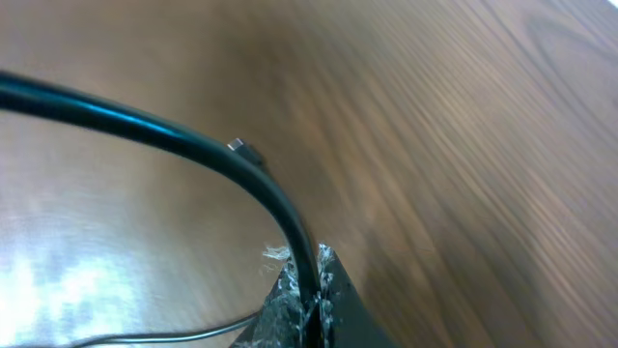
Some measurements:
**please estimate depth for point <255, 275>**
6.7 in.

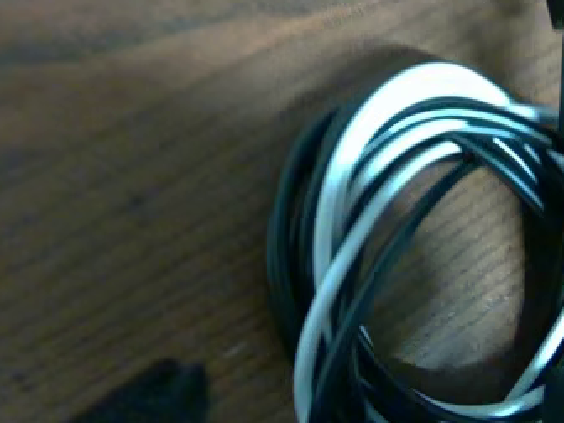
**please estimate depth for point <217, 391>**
4.5 in.

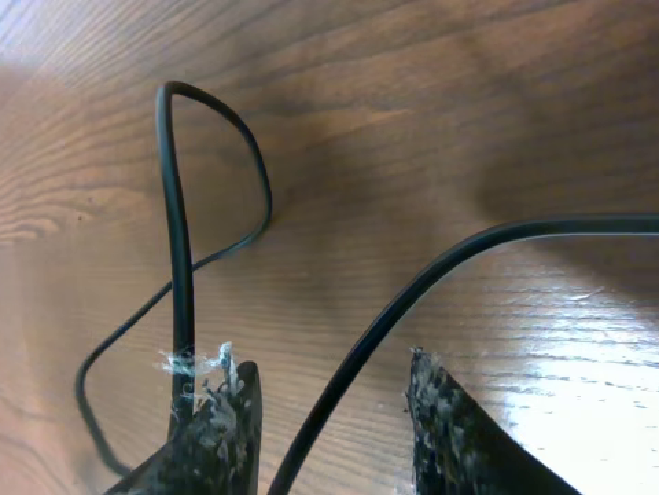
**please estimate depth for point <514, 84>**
5.1 in.

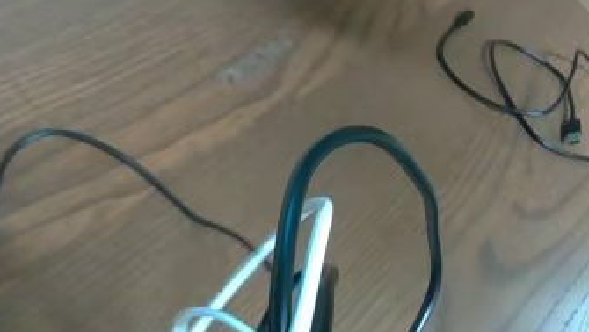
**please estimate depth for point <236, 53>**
17.6 in.

